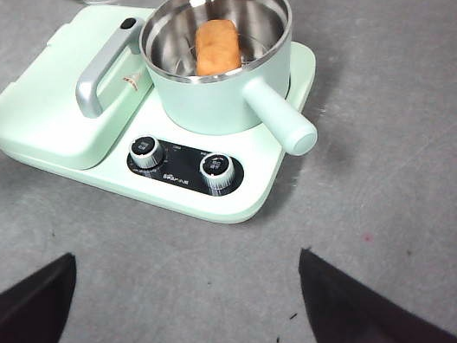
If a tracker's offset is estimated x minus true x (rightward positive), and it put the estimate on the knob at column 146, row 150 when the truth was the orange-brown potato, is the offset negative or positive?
negative
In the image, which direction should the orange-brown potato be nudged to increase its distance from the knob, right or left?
right
